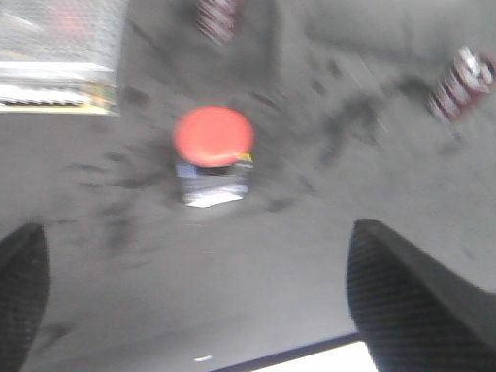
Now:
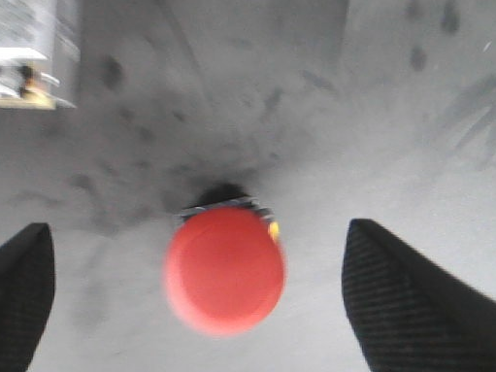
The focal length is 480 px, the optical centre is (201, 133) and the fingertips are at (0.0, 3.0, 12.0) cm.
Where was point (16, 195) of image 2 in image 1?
[74, 166]
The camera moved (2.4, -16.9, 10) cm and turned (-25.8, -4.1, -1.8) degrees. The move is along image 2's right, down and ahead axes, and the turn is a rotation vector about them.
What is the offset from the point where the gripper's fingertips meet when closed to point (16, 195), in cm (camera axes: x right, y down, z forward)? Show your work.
In image 1: (74, 166)
Lens distortion: small
Corrected for the turn = (74, 166) rotated by (25.8, 4.1, 1.8) degrees = (105, -62)
Shift in y = -62 − 195 = -257 px
Pixels from centre = -62 − 133 = -195 px
Depth = (focal length × move down − pixels from centre × move ahead) ÷ shift = (480 × (-16.9) − (-195) × 10) ÷ (-257) = (-8112 − (-1950)) ÷ (-257) = -6162 ÷ (-257) = 24.0 cm
Right of the camera = (x − centre x) × depth ÷ focal length = (16 − 201) × 24.0 ÷ 480 = -9.2 cm
Down from the camera = (y − centre y) × depth ÷ focal length = (195 − 133) × 24.0 ÷ 480 = 3.1 cm
From the fingertips = (right, down, depth) − fingertips = (-9.2, 3.1, 24.0) − (0.0, 3.0, 12.0) = (-9.2, 0.1, 12.0) cm
Is that point where the fingertips would close? no
